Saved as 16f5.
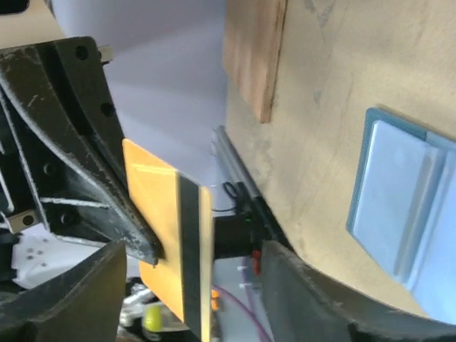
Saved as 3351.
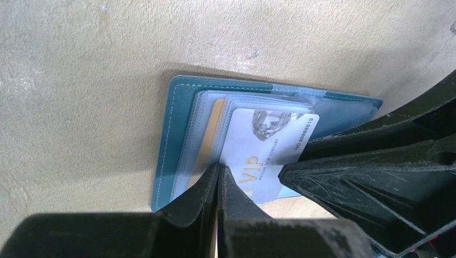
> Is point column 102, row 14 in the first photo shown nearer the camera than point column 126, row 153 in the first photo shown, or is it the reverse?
Pretty sure it's point column 126, row 153 in the first photo shown.
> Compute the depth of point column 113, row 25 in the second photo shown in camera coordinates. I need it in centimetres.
It's about 9.3 cm away.
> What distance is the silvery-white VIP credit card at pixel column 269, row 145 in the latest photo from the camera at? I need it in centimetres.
Maybe 14.5 cm.
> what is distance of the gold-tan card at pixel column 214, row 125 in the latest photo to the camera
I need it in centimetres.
Looks like 12.7 cm.
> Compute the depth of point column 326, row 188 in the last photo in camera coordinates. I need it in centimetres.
13.8 cm, roughly.
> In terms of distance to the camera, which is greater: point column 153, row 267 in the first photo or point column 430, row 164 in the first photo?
My answer is point column 430, row 164 in the first photo.
